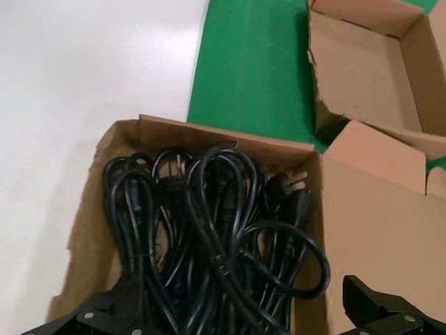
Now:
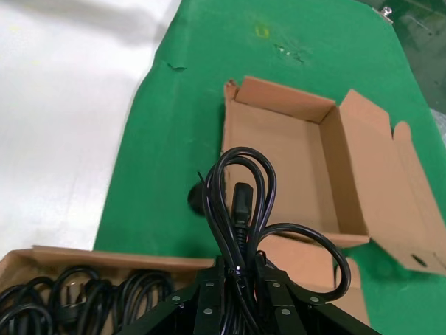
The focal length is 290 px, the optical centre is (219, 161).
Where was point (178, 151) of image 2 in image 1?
[258, 54]
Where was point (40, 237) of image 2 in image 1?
hidden
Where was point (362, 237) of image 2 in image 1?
out of view
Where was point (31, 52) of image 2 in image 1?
out of view
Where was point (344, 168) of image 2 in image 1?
[433, 79]
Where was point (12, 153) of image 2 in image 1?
[97, 43]
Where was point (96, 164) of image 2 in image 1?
[178, 60]
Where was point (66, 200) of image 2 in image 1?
[153, 91]
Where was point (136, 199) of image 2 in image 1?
[221, 95]
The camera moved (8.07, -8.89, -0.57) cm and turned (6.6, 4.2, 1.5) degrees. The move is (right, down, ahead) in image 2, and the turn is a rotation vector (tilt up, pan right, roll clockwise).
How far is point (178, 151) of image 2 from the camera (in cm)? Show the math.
In image 1: (258, 54)
Lens distortion: small
With the camera's turn undone = (258, 54) rotated by (-6.6, -4.2, -1.5) degrees = (233, 90)
Disparity in y = 90 − 151 = -61 px
Pixels from centre = 90 − 161 = -71 px
Depth = (focal length × move down − pixels from centre × move ahead) / disparity = (290 × (-8.89) − (-71) × (-0.57)) / (-61) = (-2578.1 − 40.47) / (-61) = -2618.57 / (-61) = 42.9 cm
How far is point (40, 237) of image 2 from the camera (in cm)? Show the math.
In image 1: hidden, so can't triangulate
Depth by eye ≈ 32.2 cm
